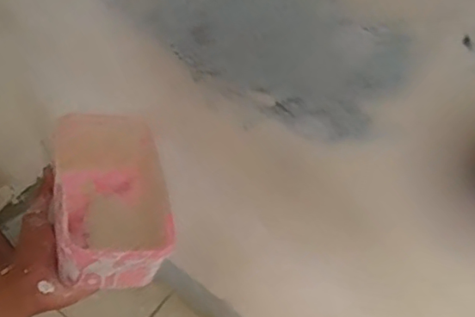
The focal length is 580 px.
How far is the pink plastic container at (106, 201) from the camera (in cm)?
60.6
